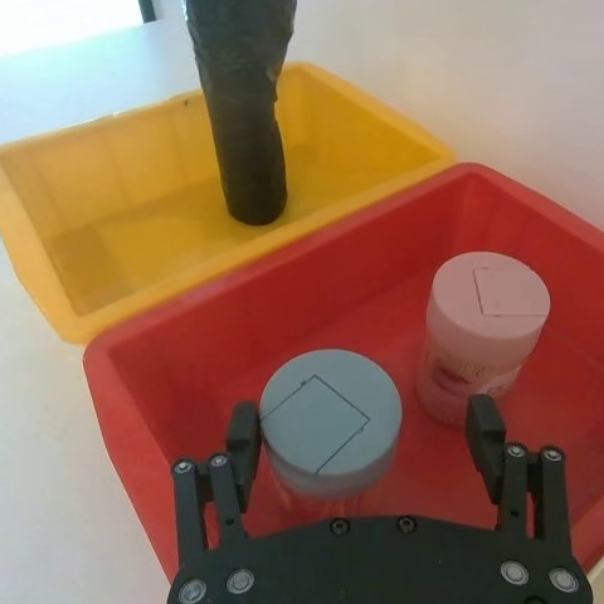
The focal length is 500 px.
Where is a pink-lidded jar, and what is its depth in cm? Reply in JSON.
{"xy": [485, 330], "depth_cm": 19.8}
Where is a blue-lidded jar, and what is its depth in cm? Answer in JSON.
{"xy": [325, 417], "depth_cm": 17.0}
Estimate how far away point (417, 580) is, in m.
0.10
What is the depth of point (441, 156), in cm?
30.5
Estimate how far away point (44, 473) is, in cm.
23.9
